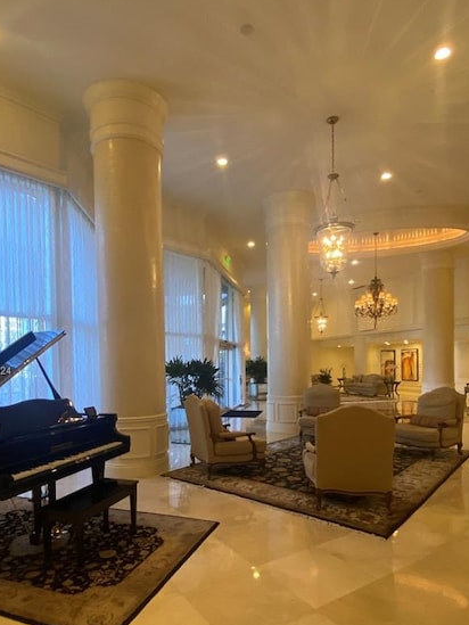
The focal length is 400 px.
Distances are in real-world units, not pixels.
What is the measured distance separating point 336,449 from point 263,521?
922mm

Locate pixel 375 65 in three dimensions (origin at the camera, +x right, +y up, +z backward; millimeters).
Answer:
(1466, 2512, -4675)

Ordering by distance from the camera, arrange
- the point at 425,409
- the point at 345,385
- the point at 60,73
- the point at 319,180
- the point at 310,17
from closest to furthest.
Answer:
the point at 310,17
the point at 60,73
the point at 425,409
the point at 319,180
the point at 345,385

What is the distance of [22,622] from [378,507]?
3.01 metres

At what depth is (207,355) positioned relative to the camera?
8.83 m

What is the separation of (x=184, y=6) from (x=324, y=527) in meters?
4.62

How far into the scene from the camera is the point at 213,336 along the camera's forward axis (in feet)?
30.1

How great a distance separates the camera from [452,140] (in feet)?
20.6

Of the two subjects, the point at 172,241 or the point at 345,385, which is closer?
the point at 172,241

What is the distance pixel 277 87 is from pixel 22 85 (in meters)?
2.88

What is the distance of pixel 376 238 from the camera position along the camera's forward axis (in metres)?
11.6

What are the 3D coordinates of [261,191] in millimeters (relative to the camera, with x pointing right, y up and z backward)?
(486, 2136, -7885)

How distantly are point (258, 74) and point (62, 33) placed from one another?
1968 millimetres

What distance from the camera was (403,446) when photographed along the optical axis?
5.93 m

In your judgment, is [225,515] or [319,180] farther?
[319,180]

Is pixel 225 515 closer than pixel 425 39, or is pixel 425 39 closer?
pixel 225 515

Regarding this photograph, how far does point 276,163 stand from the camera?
6.80 metres

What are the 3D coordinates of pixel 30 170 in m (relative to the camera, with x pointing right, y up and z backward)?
(-2.47, 1.64, -5.10)

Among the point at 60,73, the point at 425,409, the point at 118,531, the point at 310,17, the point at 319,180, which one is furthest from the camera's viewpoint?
the point at 319,180

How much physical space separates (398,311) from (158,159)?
11.5 m

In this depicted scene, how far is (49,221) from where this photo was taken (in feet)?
17.6

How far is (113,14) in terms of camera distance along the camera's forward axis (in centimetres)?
398

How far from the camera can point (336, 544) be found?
2.83m
